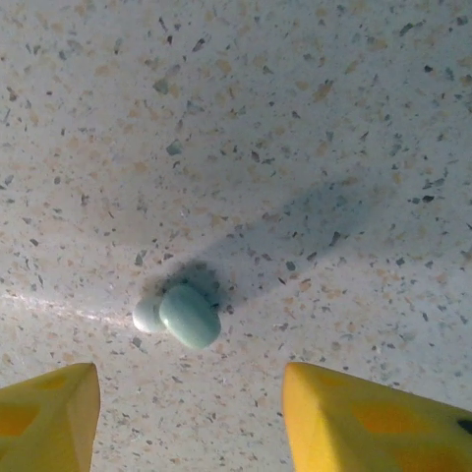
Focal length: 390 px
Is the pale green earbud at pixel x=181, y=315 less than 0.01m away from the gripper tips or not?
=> No
